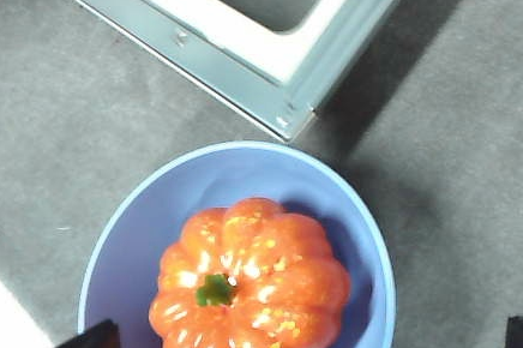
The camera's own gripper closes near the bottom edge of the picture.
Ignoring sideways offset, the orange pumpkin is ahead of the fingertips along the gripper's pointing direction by 7.5 centimetres.
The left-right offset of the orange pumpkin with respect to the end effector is 2.4 centimetres to the left.
